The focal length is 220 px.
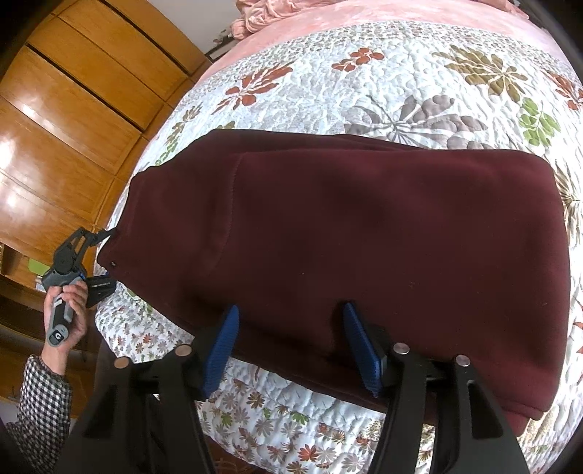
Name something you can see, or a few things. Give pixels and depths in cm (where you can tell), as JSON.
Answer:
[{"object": "flowered quilt", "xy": [400, 84], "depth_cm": 17.9}, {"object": "wooden wardrobe", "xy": [73, 109]}, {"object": "maroon pants", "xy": [364, 247], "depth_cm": 11.9}]

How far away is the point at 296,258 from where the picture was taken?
0.14m

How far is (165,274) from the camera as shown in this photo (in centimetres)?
18.8

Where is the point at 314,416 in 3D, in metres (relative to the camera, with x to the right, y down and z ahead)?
(0.014, 0.107, 0.114)

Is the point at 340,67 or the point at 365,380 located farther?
the point at 340,67

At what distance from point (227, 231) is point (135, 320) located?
19.4 centimetres

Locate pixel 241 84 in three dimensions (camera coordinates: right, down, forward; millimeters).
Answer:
(-103, -338, 361)

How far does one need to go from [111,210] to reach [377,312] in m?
1.82

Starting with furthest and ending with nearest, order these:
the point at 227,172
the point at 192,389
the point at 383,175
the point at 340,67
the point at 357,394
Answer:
1. the point at 340,67
2. the point at 227,172
3. the point at 383,175
4. the point at 357,394
5. the point at 192,389

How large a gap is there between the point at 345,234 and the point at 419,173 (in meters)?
0.06

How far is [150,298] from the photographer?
0.19 meters

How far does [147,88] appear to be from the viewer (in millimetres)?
1211

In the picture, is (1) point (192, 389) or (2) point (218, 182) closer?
(1) point (192, 389)

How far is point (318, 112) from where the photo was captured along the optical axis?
0.21 m

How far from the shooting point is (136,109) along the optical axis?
47.48 inches

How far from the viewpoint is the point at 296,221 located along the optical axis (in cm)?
14.3

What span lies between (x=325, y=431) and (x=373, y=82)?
0.33 metres

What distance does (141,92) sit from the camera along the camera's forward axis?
118.5 centimetres
